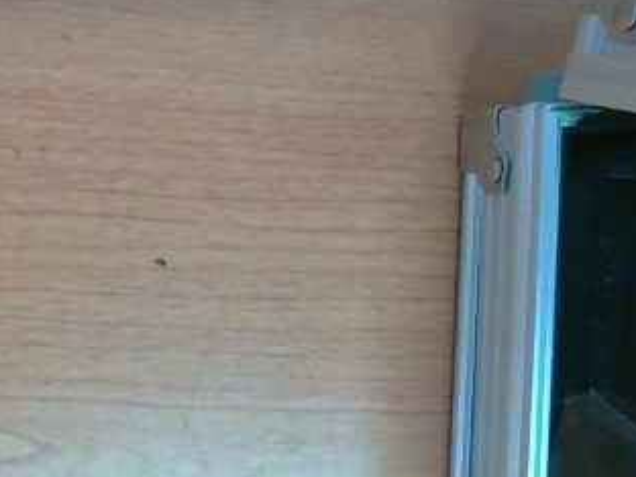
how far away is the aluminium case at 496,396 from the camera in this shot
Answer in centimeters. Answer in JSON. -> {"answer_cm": 18.9}
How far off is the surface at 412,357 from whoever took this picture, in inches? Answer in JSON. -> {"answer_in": 8.0}
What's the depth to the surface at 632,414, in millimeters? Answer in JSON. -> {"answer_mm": 92}
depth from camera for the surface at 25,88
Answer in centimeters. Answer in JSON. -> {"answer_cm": 15.9}
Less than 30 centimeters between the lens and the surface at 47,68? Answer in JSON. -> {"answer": true}
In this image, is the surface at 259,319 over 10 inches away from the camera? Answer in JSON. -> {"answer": false}
